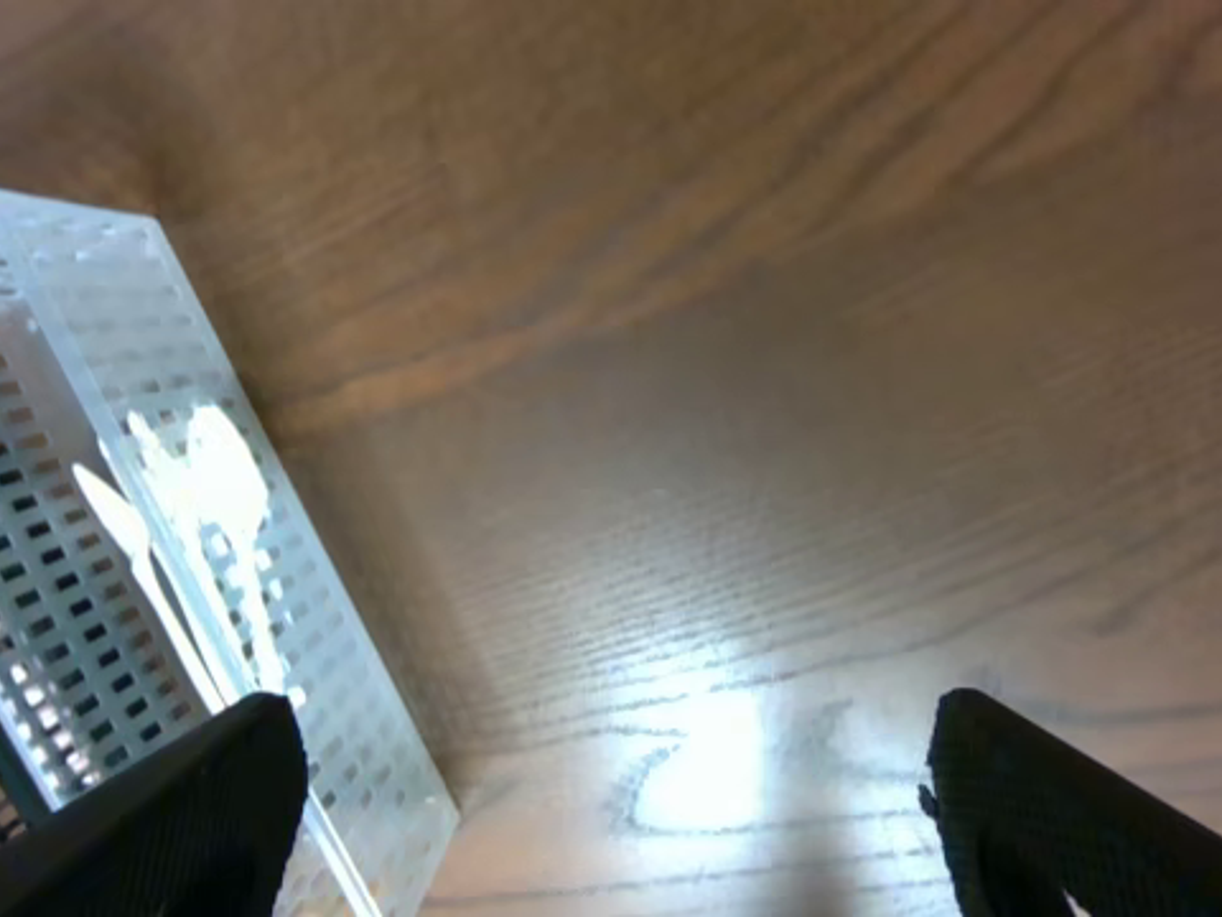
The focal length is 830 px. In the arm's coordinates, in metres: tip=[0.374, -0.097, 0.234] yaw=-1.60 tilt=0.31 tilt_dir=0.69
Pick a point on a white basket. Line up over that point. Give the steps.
White basket: at (11, 355)
Where the gripper would land: (733, 426)
Error right in the picture ≈ -0.341 m
Error up in the picture ≈ 0.023 m
Picture right, in the arm's axes = (cos(yaw), sin(yaw)) = (cos(-1.60), sin(-1.60)) = (-0.029, -1.000)
Picture up, in the arm's axes = (-sin(yaw), cos(yaw)) = (1.000, -0.029)
Move = error right · picture right + error up · picture up = -0.341 · (-0.029, -1.000) + 0.023 · (1.000, -0.029) = (0.033, 0.340) m
Target = tip + move = (0.374, -0.097) + (0.033, 0.340) = (0.407, 0.243) m
Distance to move = √(0.033² + 0.340²) = 0.342 m
Lined up before the move (within 0.02 m)? 0.342 ≥ 0.02, so no
